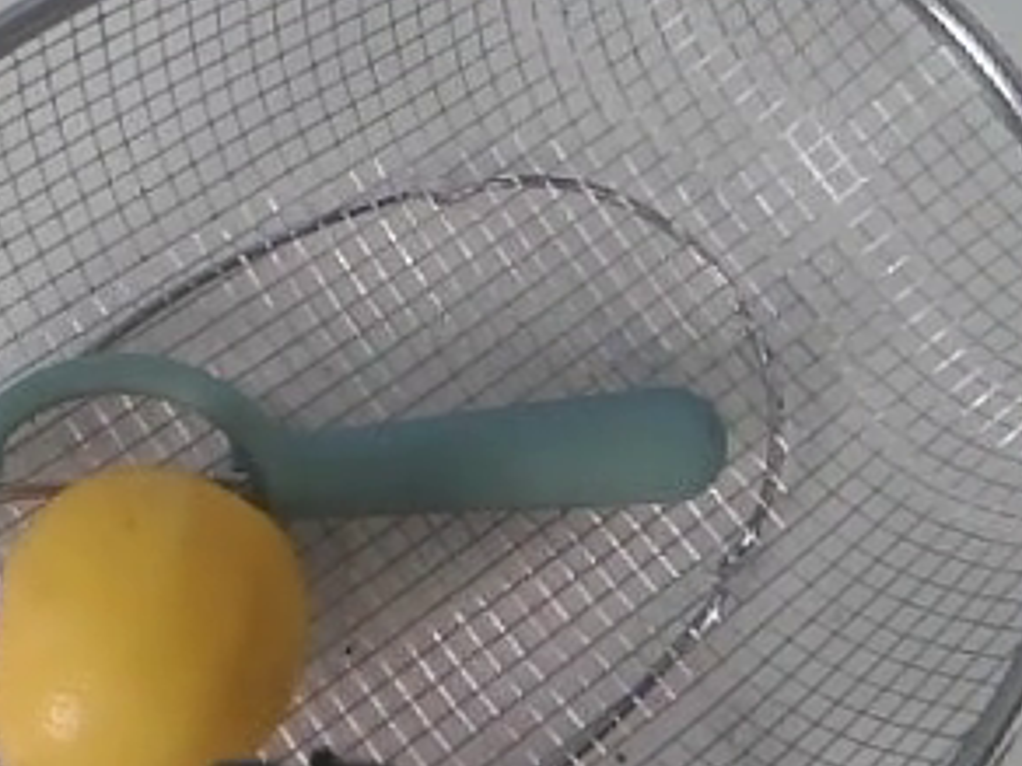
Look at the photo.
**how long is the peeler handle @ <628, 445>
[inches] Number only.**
3.9

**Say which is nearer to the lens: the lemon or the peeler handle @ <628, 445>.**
lemon

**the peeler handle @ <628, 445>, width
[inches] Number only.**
0.8

